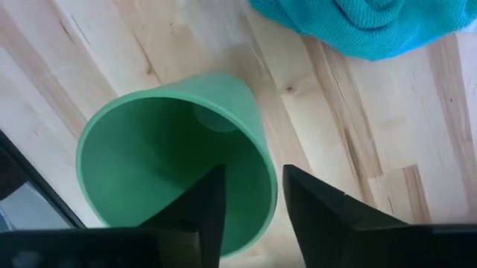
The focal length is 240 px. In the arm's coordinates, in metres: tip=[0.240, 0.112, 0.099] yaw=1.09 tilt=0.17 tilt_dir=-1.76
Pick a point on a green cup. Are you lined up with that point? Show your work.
Green cup: pixel (149, 164)
Going straight down, the gripper lands at: (270, 104)
Error right in the picture ≈ -0.070 m
Error up in the picture ≈ -0.017 m
Picture right, in the arm's axes = (cos(yaw), sin(yaw)) = (cos(1.09), sin(1.09)) = (0.462, 0.887)
Picture up, in the arm's axes = (-sin(yaw), cos(yaw)) = (-0.887, 0.462)
Move = error right × picture right + error up × picture up = -0.070 × (0.462, 0.887) + (-0.017) × (-0.887, 0.462) = (-0.017, -0.070) m
Target = tip + move = (0.240, 0.112) + (-0.017, -0.070) = (0.223, 0.042) m
Length of the move = √((-0.017)² + (-0.070)²) = 0.072 m
Lined up (within 0.02 m)? 0.072 ≥ 0.02, so no
